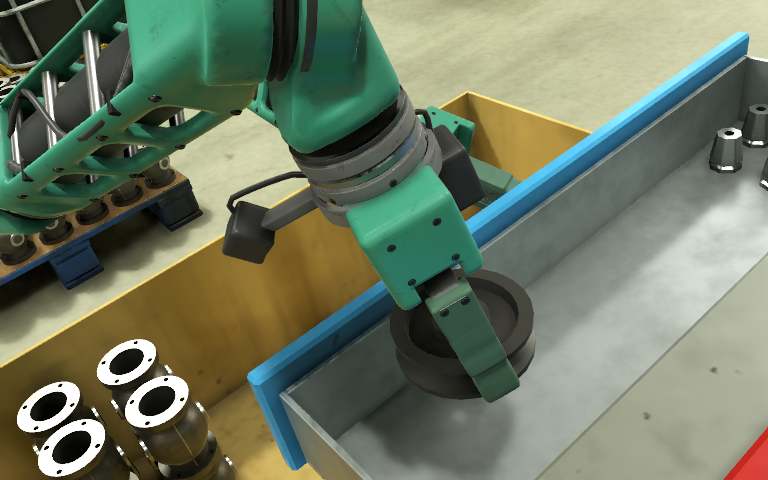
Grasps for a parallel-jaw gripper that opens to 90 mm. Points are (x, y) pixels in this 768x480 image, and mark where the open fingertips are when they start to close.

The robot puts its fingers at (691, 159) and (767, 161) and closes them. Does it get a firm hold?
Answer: No

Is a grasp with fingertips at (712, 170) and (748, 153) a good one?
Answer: Yes

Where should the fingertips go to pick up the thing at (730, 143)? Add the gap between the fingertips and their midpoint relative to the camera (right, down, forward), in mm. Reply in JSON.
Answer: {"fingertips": [[709, 176], [747, 144]], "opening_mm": 73, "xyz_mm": [367, -85, 749]}

